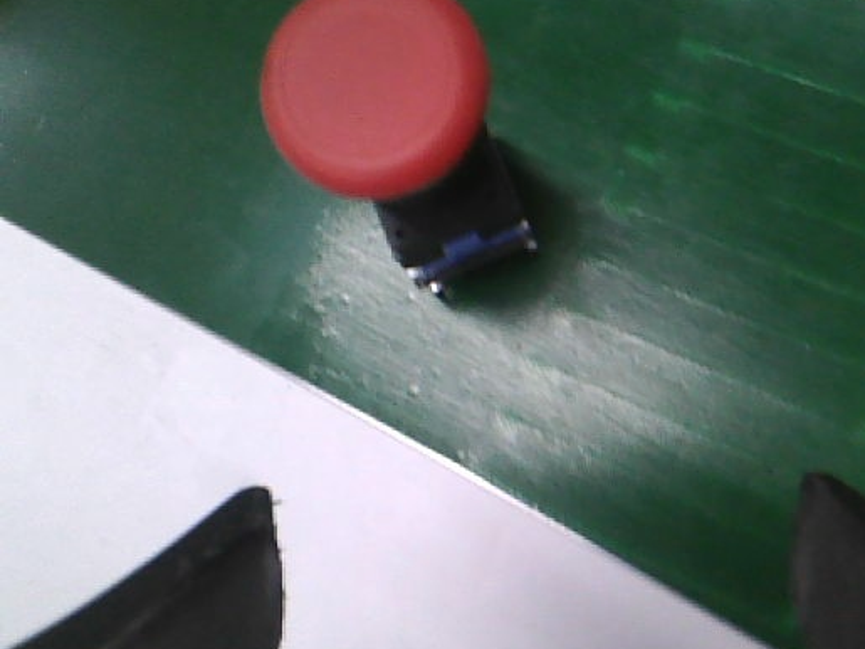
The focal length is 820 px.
The red button: how wide? (Unit: m) Reply in plain English.
About 0.038 m.
